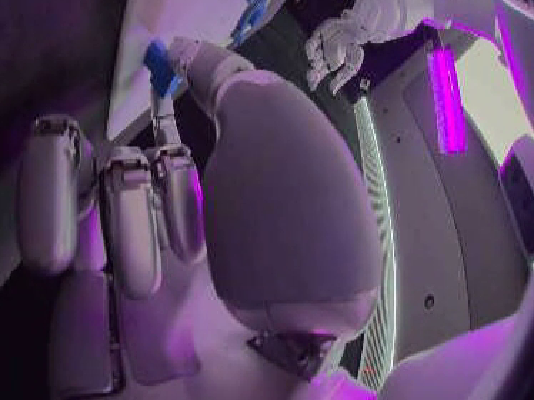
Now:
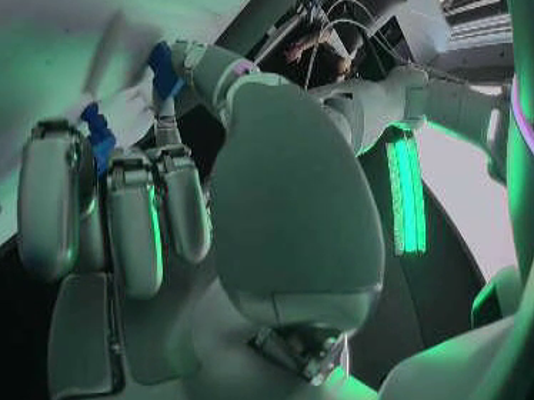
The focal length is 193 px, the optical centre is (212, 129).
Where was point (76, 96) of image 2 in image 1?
out of view
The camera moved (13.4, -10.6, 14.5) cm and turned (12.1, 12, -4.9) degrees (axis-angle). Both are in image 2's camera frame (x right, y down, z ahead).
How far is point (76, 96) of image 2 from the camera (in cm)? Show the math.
In image 1: out of view, so can't triangulate
Depth by eye: about 9.6 cm
